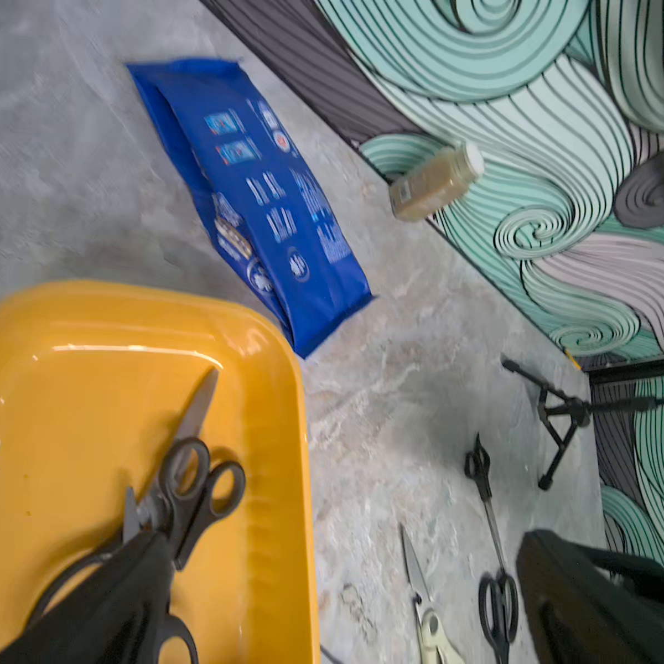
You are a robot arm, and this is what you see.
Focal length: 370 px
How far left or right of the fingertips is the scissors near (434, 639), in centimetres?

Right 8.6 cm

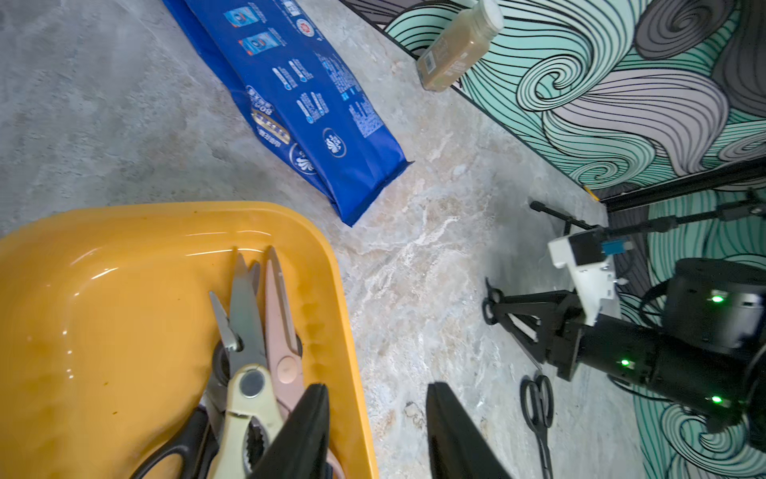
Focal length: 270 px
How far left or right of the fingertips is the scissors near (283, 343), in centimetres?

Left 7.1 cm

